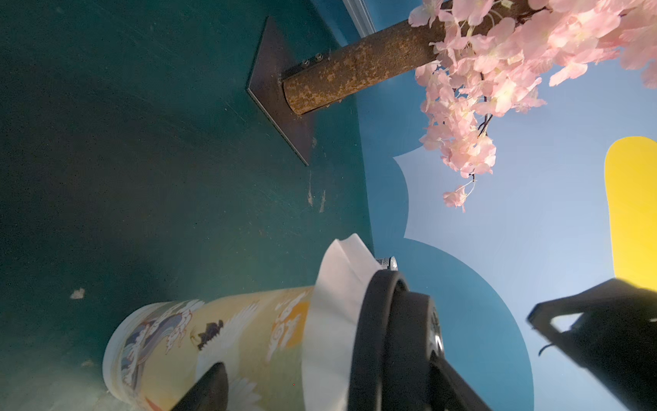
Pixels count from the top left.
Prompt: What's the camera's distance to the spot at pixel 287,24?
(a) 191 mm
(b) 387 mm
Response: b

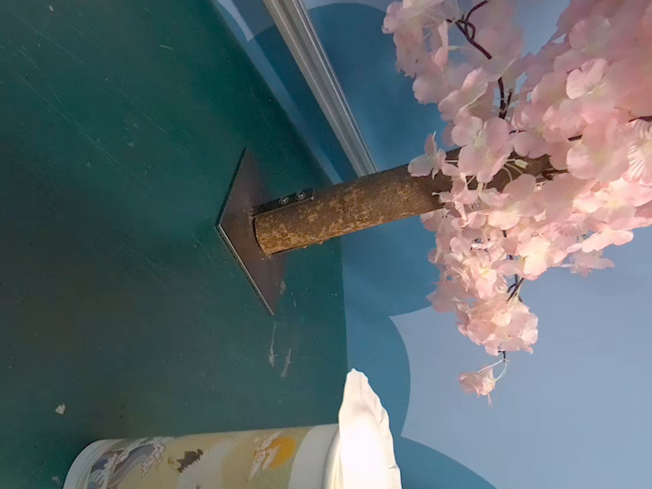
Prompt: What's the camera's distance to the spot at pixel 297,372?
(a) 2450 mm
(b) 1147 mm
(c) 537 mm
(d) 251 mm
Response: c

